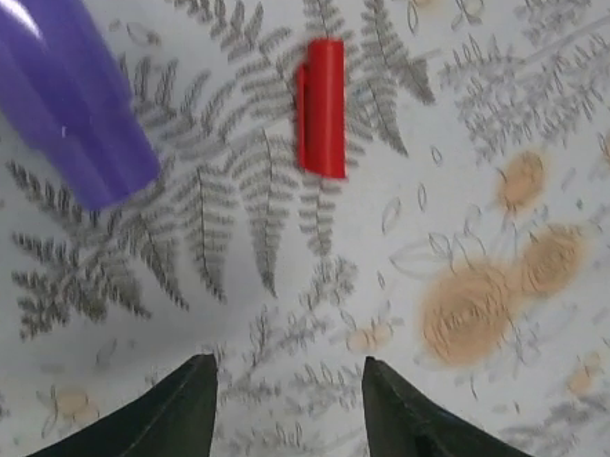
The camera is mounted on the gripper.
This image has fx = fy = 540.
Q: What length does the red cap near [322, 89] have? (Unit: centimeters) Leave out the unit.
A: 4.0
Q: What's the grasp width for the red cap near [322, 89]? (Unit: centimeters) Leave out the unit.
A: 1.5
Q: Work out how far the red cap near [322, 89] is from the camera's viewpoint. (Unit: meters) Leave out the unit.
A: 0.162
